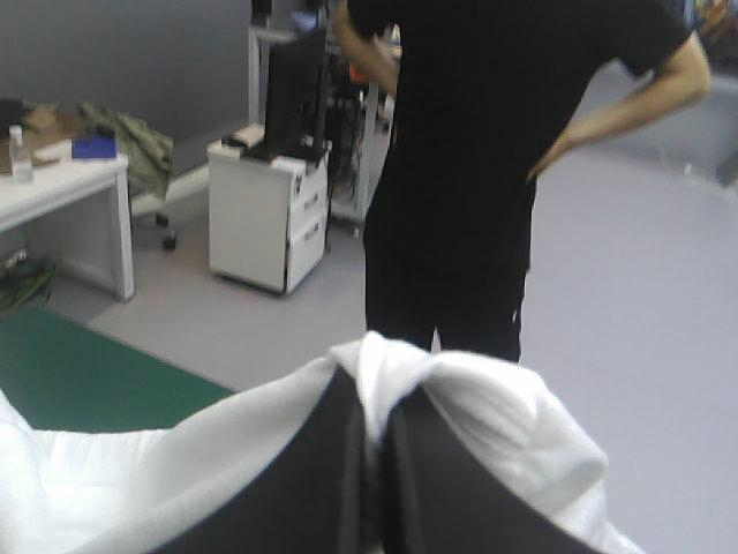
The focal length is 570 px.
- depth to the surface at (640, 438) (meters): 2.03
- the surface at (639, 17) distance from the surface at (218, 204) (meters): 1.96
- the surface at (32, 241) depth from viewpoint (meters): 2.63
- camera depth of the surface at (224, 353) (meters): 2.22
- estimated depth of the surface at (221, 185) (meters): 2.51
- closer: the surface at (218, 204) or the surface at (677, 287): surface at (218, 204)
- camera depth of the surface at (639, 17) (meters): 0.95
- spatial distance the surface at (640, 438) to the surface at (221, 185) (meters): 1.92
